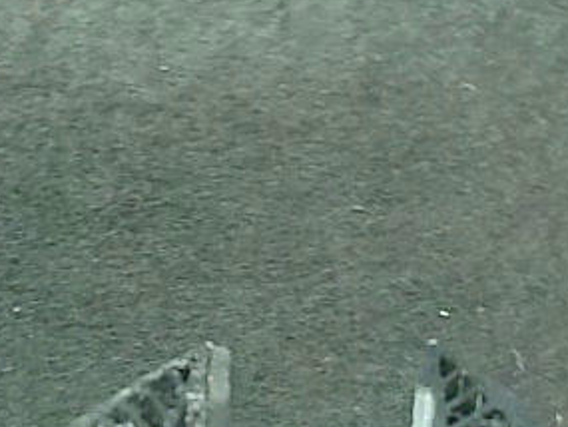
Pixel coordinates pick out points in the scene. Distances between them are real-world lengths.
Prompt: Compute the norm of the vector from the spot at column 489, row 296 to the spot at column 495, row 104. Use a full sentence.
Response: The distance separating the spot at column 489, row 296 and the spot at column 495, row 104 is roughly 4.1 centimeters.

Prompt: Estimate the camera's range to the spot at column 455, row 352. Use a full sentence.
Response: Measured from the camera, the spot at column 455, row 352 is 19.8 centimeters away.

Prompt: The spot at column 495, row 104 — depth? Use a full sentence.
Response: Judging by eye, the spot at column 495, row 104 is 19.1 centimeters from the camera.

